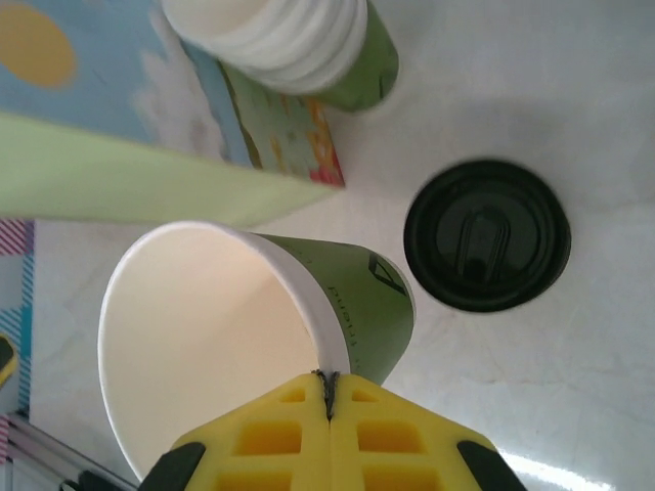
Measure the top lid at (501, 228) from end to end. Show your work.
Real size ≈ 8.9 cm
Edge pixels: (413, 273), (556, 201)
Size in pixels = √((556 − 413)² + (273 − 201)²) = 160 px
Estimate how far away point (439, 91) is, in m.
0.31
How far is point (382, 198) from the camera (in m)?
0.34
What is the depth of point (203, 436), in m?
0.07
